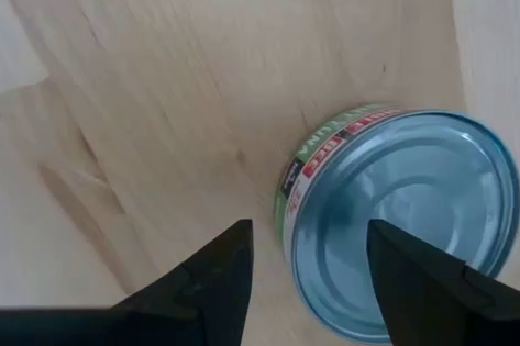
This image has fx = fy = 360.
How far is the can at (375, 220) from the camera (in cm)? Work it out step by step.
Physical size ≈ 8.3 cm
Edge pixels: (293, 272), (502, 142)
Size in pixels = √((502 − 293)² + (272 − 142)²) = 246 px
Depth = focal length × physical size / size in pixels = 360 × 8.3 / 246 = 12.1 cm
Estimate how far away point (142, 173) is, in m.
0.123
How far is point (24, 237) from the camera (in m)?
0.119
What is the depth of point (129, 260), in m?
0.130
